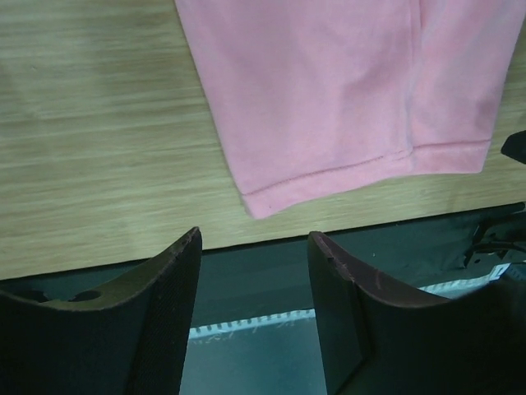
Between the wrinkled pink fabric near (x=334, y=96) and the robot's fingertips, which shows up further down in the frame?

The robot's fingertips are further down in the frame.

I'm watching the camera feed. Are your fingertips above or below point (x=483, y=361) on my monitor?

In the picture, the fingertips are above point (x=483, y=361).

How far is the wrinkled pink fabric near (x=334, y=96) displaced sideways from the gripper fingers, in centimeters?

Just about 5.0 cm to the right.

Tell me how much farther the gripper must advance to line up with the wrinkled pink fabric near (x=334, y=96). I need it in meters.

Something like 0.103 m.

